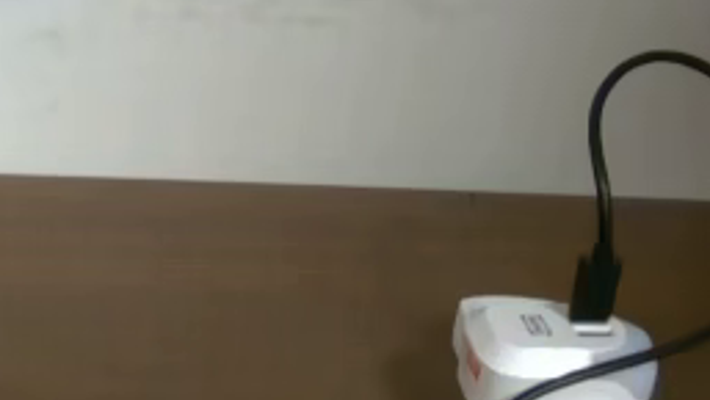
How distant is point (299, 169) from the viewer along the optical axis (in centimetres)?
63.6

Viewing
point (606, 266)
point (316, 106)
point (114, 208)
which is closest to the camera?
point (606, 266)

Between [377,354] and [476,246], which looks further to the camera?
[476,246]

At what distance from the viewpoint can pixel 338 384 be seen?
42.5 centimetres

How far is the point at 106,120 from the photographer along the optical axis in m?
0.599

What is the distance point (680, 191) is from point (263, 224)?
0.985ft

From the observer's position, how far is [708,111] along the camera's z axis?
66.8 centimetres

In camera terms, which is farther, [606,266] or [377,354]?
[377,354]

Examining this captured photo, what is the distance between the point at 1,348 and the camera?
1.350 feet

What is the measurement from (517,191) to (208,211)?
22.0 centimetres

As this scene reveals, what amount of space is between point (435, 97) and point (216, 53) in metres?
0.148

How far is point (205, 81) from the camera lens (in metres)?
0.600

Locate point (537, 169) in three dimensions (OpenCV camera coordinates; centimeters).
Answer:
(11.9, -1.9, 66.3)

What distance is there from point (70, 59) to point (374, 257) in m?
0.237

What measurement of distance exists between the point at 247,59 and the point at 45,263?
0.197 meters

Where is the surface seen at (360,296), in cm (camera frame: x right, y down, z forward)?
(0.2, 5.3, 50.4)

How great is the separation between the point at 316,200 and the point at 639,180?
0.742 feet

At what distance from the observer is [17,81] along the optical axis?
0.579 m

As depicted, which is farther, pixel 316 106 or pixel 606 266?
pixel 316 106

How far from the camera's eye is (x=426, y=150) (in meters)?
0.645

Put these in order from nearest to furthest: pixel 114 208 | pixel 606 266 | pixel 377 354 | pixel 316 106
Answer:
pixel 606 266 < pixel 377 354 < pixel 114 208 < pixel 316 106

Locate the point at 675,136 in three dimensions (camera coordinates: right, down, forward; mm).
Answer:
(207, -40, 672)

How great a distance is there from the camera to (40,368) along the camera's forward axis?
0.402m
